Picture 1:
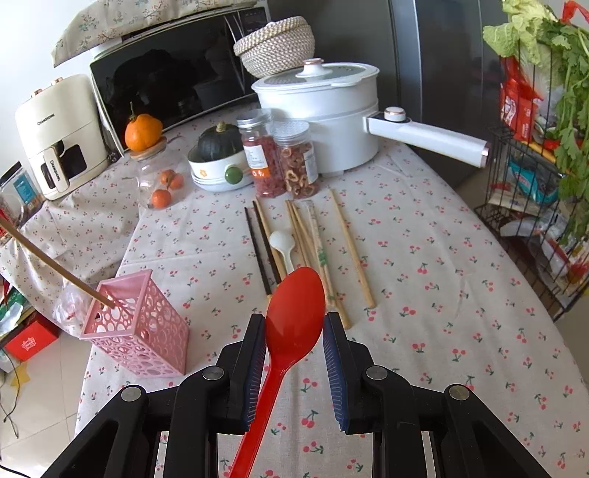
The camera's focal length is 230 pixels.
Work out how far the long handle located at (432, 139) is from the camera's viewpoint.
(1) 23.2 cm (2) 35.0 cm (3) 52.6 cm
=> 2
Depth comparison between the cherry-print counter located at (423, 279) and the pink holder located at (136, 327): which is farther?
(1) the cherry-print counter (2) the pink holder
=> 1
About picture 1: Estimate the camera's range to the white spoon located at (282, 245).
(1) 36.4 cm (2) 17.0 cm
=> 1
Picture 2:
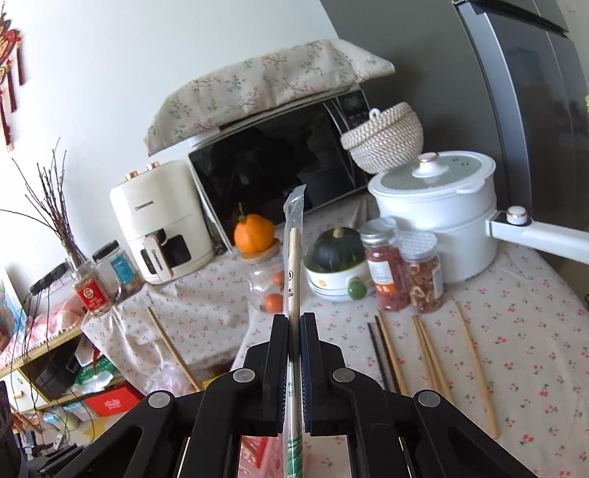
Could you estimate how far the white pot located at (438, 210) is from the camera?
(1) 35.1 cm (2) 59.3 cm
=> 1
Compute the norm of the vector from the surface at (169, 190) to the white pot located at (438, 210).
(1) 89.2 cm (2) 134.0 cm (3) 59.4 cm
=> 3
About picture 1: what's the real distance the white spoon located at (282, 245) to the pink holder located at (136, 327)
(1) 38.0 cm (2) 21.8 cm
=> 2
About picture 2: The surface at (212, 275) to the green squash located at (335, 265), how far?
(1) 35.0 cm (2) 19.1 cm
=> 1
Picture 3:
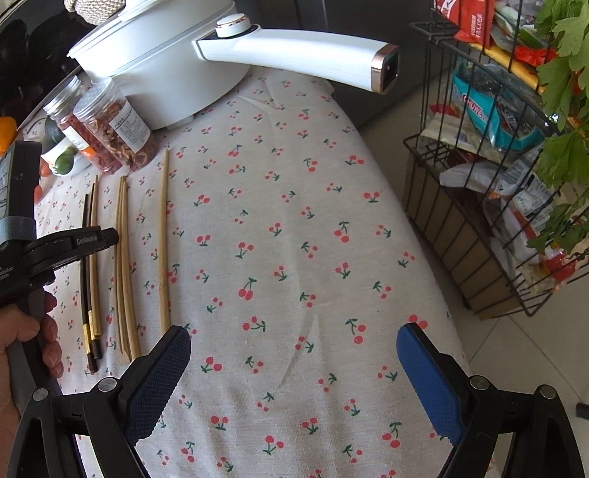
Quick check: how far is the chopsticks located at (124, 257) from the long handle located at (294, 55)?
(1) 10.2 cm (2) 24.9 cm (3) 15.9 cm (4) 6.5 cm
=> 2
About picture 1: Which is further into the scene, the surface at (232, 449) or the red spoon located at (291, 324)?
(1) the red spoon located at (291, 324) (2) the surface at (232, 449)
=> 2
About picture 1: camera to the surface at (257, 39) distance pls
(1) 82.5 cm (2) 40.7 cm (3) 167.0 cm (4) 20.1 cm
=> 2
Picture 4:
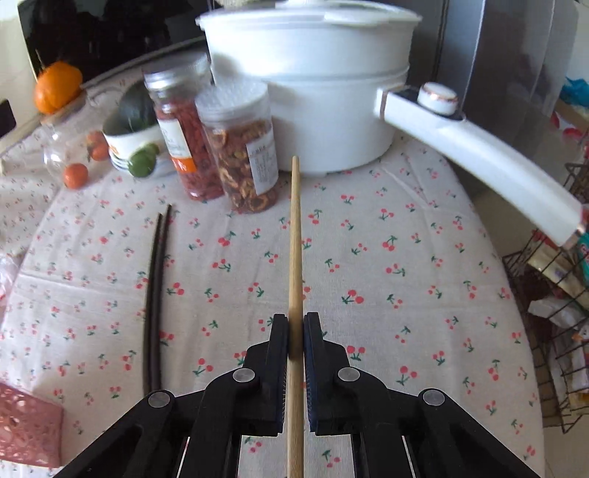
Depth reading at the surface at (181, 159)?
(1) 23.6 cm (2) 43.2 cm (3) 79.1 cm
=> 1
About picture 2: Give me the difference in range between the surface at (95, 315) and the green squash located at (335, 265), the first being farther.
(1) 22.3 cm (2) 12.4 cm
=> 2
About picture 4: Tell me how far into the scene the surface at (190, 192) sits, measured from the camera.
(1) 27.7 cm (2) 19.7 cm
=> 1
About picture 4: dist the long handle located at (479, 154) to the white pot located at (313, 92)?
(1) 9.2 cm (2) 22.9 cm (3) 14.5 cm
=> 3
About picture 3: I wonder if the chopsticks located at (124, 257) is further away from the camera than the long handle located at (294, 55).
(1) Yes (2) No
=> 1
